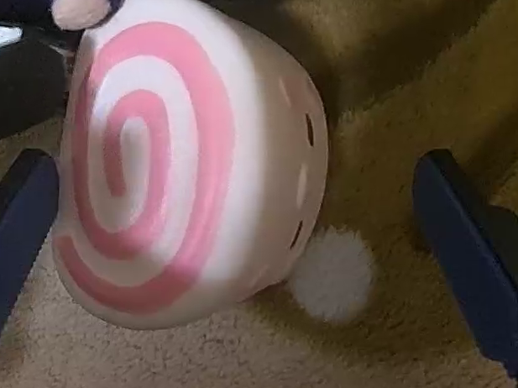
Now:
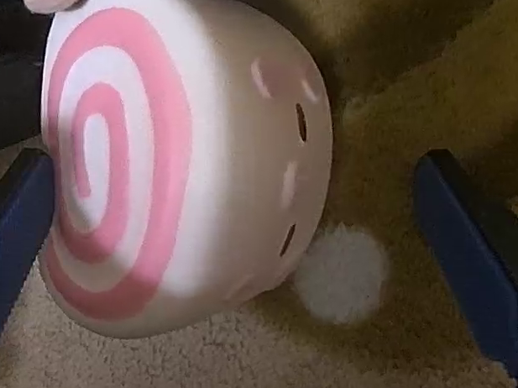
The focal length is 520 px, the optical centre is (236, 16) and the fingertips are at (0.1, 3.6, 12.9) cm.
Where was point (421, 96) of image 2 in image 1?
[404, 112]
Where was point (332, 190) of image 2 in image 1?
[326, 198]
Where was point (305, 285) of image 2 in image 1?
[298, 284]
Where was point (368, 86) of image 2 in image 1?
[358, 103]
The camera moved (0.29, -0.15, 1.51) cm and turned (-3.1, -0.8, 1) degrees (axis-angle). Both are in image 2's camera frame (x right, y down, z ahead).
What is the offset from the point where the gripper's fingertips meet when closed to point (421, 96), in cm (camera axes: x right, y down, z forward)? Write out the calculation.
In image 1: (404, 112)
Lens distortion: large, but it mostly cancels out here
Without the rotation = (404, 112) rotated by (3.1, 0.8, -1) degrees = (412, 81)
Disparity in y = 81 − 96 = -15 px
Pixels from centre = 81 − 16 = 65 px
Depth = (focal length × move down − pixels from centre × move ahead) / disparity = (520 × (-0.15) − 65 × 1.51) / (-15) = (-78 − 98.15) / (-15) = -176.15 / (-15) = 11.7 cm
Right of the camera ≈ 4.4 cm
Down from the camera ≈ 1.9 cm
From the fingertips = (right, down, depth) − fingertips = (4.4, 1.9, 11.7) − (0.1, 3.6, 12.9) = (4.3, -1.7, -1.2) cm
Between the fingers? no
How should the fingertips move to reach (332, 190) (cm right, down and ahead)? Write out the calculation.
In image 1: (326, 198)
Lens distortion: large, but it mostly cancels out here
Without the rotation = (326, 198) rotated by (3.1, 0.8, -1) degrees = (335, 166)
Disparity in y = 166 − 190 = -24 px
Pixels from centre = 166 − 16 = 150 px
Depth = (focal length × move down − pixels from centre × move ahead) / disparity = (520 × (-0.15) − 150 × 1.51) / (-24) = (-78 − 226.5) / (-24) = -304.5 / (-24) = 12.7 cm
Right of the camera ≈ 2.5 cm
Down from the camera ≈ 4.5 cm
From the fingertips = (right, down, depth) − fingertips = (2.5, 4.5, 12.7) − (0.1, 3.6, 12.9) = (2.4, 0.9, -0.2) cm
Between the fingers? maybe
